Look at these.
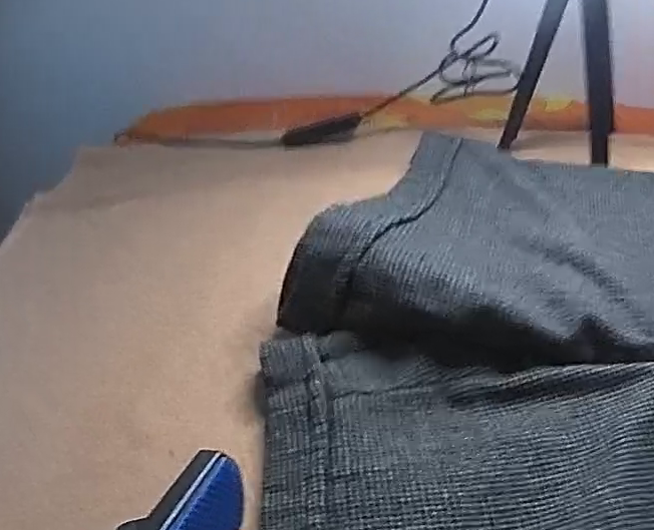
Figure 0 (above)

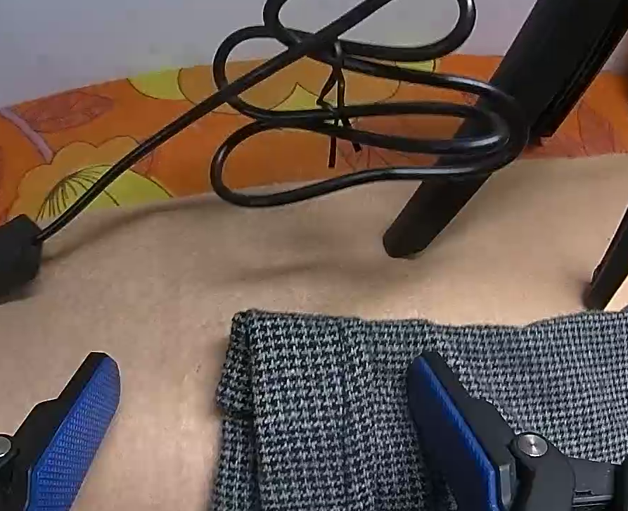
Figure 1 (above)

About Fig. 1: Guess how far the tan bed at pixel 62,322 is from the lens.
The depth is 104 millimetres.
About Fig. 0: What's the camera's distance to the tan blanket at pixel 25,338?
Estimated at 380 millimetres.
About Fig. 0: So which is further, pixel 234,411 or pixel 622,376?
Probably pixel 234,411.
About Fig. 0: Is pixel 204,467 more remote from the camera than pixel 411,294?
no
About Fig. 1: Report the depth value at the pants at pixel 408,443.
96 millimetres or so.
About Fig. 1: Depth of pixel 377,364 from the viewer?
Around 106 millimetres.
